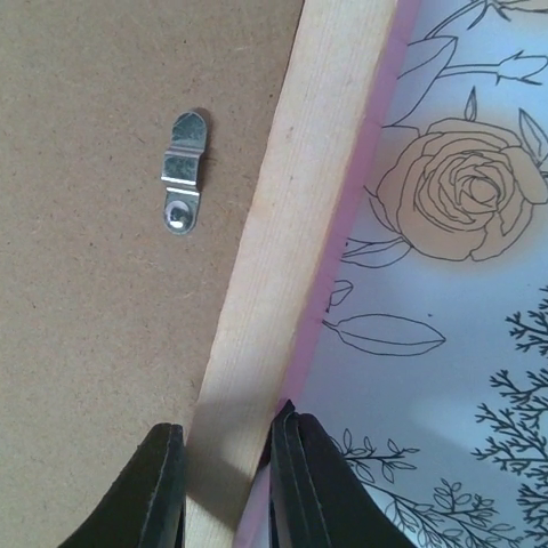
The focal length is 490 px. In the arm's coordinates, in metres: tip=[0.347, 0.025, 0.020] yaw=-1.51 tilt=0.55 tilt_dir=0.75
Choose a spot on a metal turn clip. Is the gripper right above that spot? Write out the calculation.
Metal turn clip: pixel (187, 142)
Spot straight below the gripper: (225, 452)
Gap right in the picture ≈ -0.015 m
Gap up in the picture ≈ 0.066 m
Picture right, in the arm's axes = (cos(yaw), sin(yaw)) = (cos(-1.51), sin(-1.51)) = (0.061, -0.998)
Picture up, in the arm's axes = (-sin(yaw), cos(yaw)) = (0.998, 0.061)
Move = gap right · picture right + gap up · picture up = -0.015 · (0.061, -0.998) + 0.066 · (0.998, 0.061) = (0.065, 0.019) m
Target = tip + move = (0.347, 0.025) + (0.065, 0.019) = (0.412, 0.044) m
Length of the move = √(0.065² + 0.019²) = 0.068 m
Lined up (within 0.02 m)? 0.068 ≥ 0.02, so no
